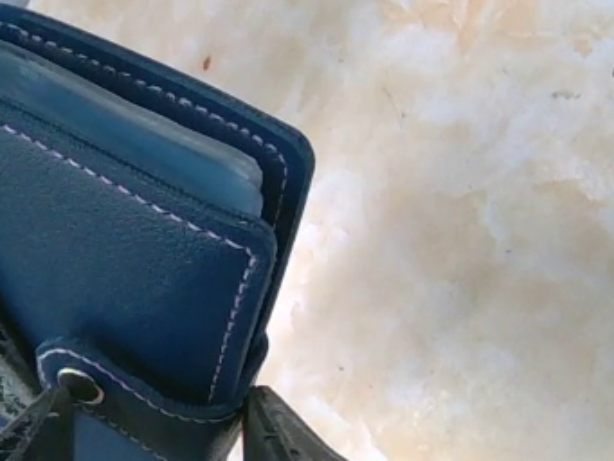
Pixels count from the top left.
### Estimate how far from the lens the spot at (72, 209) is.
12.0cm.

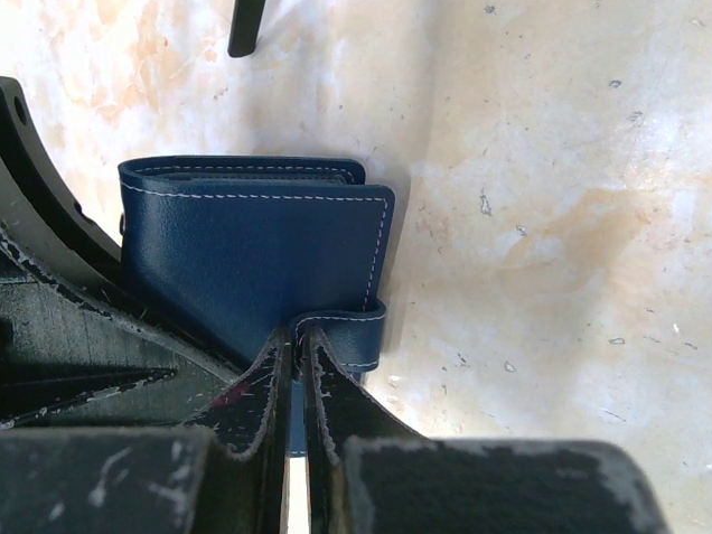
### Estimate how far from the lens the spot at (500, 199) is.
13.4cm.

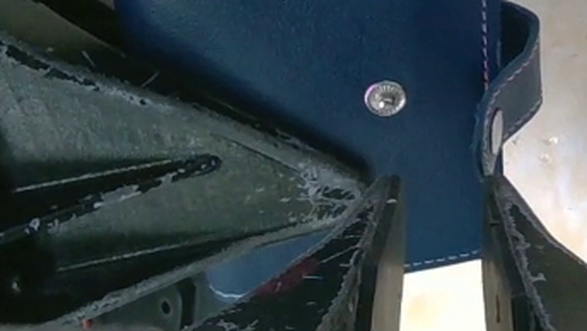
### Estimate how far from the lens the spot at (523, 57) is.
15.2cm.

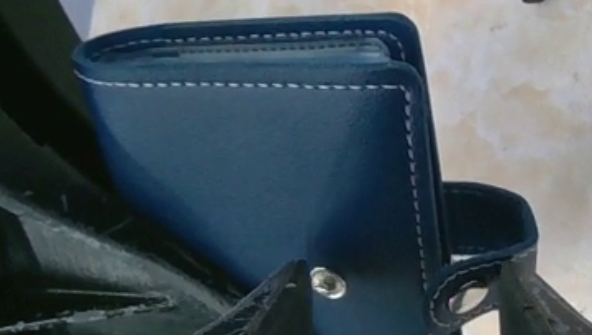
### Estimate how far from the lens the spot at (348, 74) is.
12.7cm.

